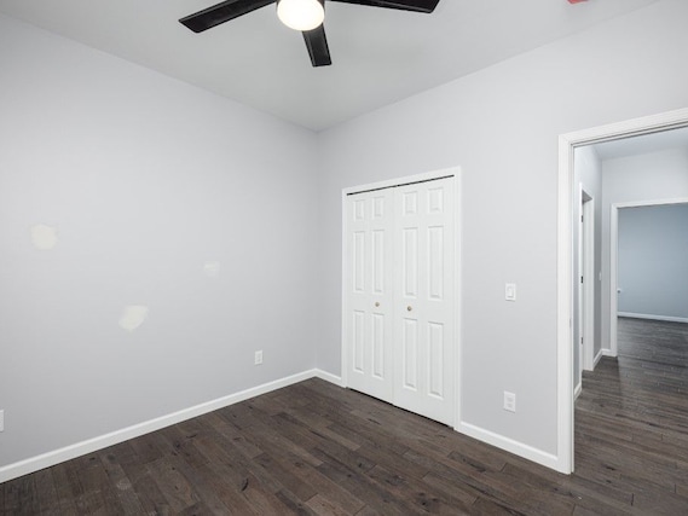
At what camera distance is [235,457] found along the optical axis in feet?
7.68

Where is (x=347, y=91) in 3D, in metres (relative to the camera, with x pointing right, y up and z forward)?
(0.03, 1.46, 2.94)

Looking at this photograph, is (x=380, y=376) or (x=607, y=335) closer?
(x=380, y=376)

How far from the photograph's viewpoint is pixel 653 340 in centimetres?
546

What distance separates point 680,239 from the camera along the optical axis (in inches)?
273

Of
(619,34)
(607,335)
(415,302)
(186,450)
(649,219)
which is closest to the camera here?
(619,34)

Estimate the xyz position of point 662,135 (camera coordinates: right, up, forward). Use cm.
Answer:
(363, 139, 377)

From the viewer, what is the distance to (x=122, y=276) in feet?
8.32

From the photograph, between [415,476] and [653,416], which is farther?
[653,416]

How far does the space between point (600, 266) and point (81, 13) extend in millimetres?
5860

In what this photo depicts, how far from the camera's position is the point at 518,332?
235 centimetres

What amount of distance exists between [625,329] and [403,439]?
20.3 ft

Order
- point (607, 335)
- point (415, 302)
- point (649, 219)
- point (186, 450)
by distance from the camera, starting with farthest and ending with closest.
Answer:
1. point (649, 219)
2. point (607, 335)
3. point (415, 302)
4. point (186, 450)

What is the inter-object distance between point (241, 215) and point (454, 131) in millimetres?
2043

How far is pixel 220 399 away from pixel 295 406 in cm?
68

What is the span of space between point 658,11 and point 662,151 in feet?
11.6

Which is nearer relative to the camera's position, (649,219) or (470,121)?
(470,121)

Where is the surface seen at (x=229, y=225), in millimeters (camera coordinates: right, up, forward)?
(-1065, 304, 3153)

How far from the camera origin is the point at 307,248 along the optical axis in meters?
3.82

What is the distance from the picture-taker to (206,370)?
2996mm

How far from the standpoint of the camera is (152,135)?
2.70 m

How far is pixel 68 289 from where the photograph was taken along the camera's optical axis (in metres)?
2.31

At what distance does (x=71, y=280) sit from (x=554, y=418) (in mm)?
3346
